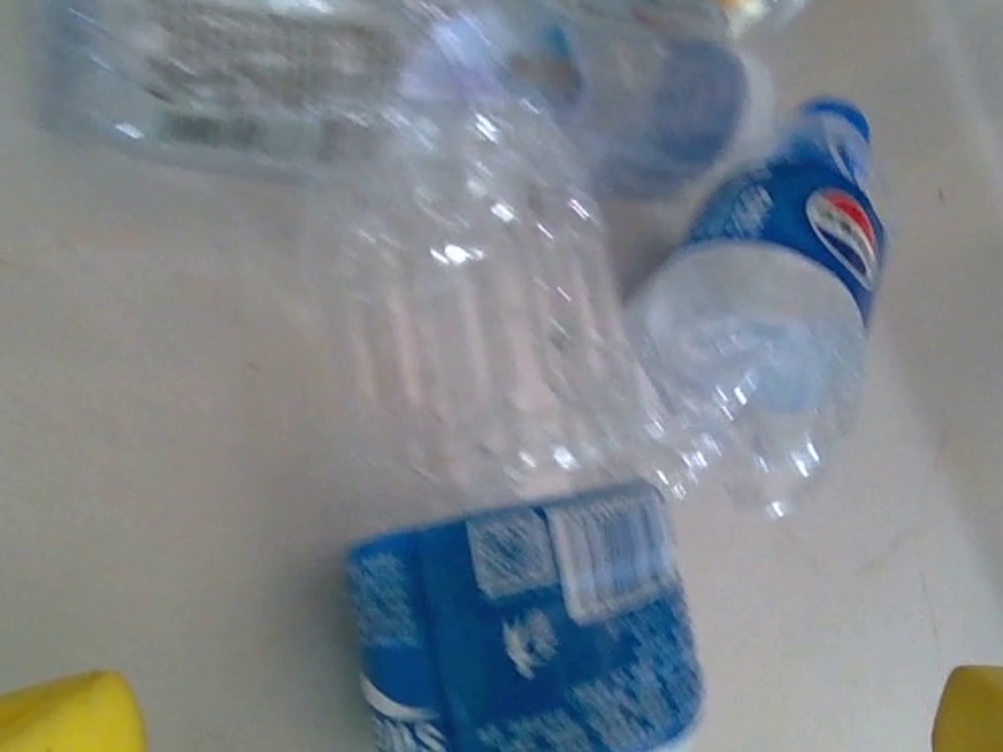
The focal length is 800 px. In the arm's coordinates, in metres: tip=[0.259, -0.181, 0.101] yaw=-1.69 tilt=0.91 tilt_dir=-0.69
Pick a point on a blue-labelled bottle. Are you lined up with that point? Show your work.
Blue-labelled bottle: pixel (522, 639)
Where the gripper would land, going straight down: (363, 692)
Gap right in the image ≈ 0.016 m
Gap up in the image ≈ 0.008 m
Image right, in the arm's axes = (cos(yaw), sin(yaw)) = (cos(-1.69), sin(-1.69)) = (-0.119, -0.993)
Image up, in the arm's axes = (-sin(yaw), cos(yaw)) = (0.993, -0.119)
Move = gap right · image right + gap up · image up = 0.016 · (-0.119, -0.993) + 0.008 · (0.993, -0.119) = (0.006, -0.017) m
Goal = tip + move = (0.259, -0.181) + (0.006, -0.017) = (0.265, -0.198) m
Length of the move = √(0.006² + (-0.017)²) = 0.018 m
Lined up (within 0.02 m)? 0.018 < 0.02, so yes
